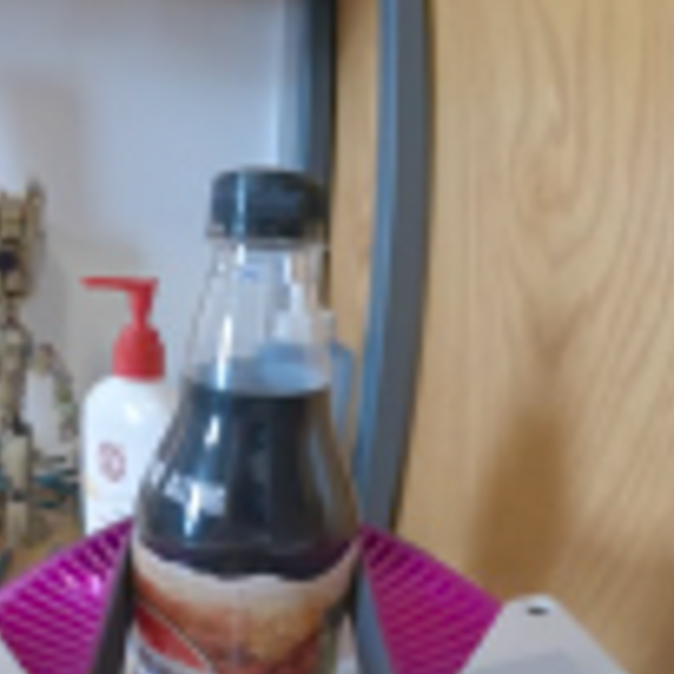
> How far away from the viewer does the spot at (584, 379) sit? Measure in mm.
Depth: 255 mm.
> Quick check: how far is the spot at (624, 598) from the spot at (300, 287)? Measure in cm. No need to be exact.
Around 22 cm.
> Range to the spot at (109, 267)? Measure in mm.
Roughly 518 mm from the viewpoint.
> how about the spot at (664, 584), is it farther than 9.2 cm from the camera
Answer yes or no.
Yes.
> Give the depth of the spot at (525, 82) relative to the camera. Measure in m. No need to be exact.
The camera is 0.28 m from the spot at (525, 82).
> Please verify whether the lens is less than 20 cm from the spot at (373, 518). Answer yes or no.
No.
